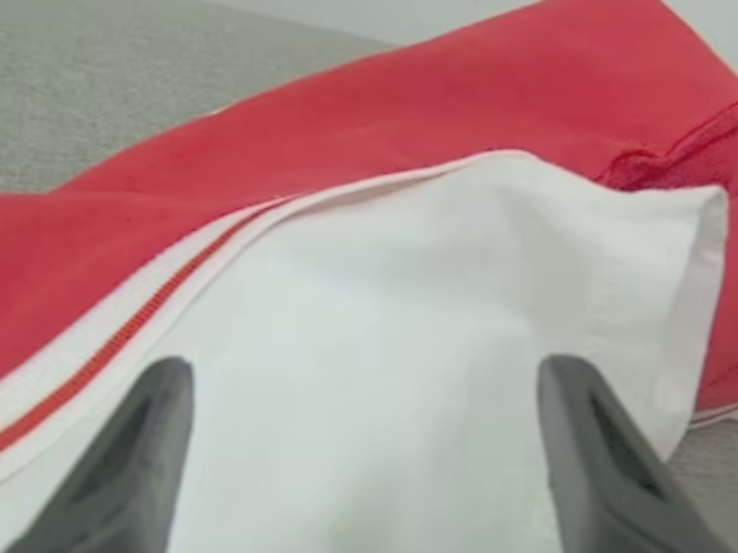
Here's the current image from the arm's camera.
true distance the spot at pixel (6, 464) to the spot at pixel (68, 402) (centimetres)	1.5
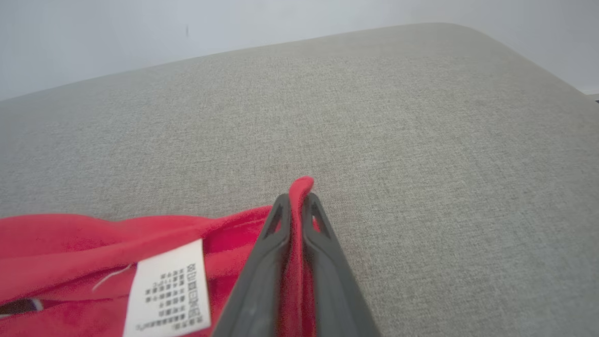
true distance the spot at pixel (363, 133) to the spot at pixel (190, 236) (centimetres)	12.8
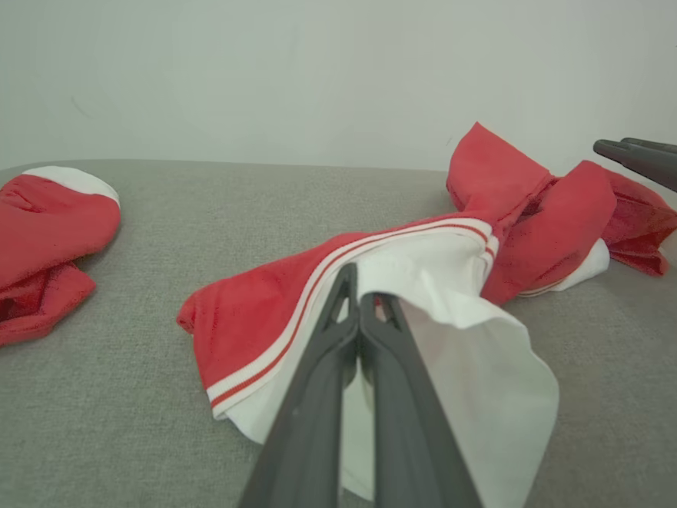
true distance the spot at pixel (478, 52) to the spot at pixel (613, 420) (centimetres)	55.5
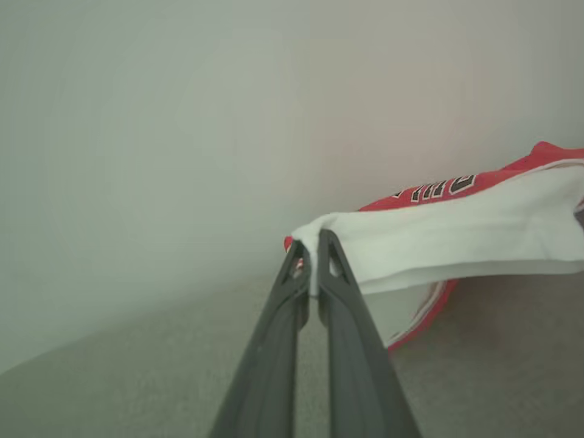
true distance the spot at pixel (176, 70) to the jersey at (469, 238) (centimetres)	33.1
